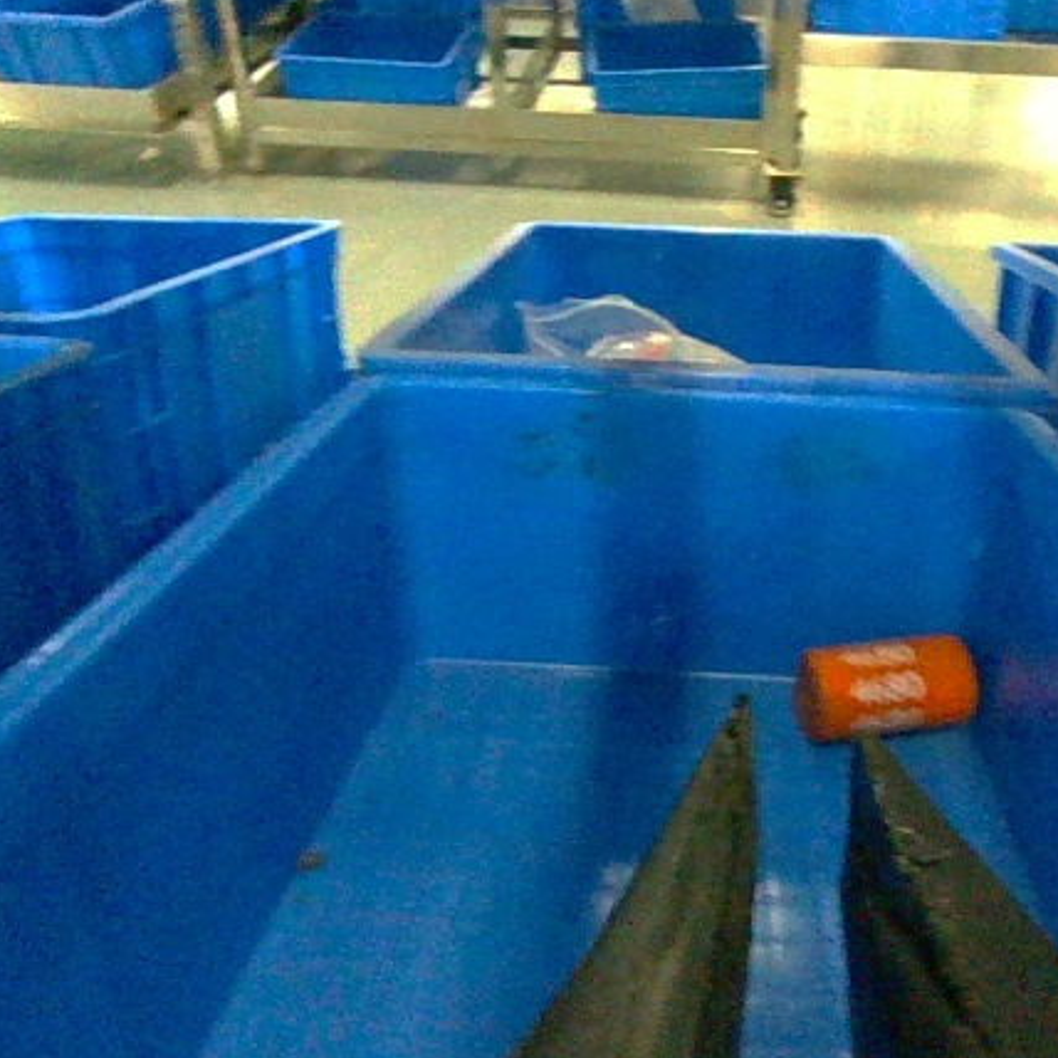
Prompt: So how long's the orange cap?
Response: About 8.6 cm.

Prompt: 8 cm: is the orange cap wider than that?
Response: No.

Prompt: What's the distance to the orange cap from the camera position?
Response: About 46.6 cm.

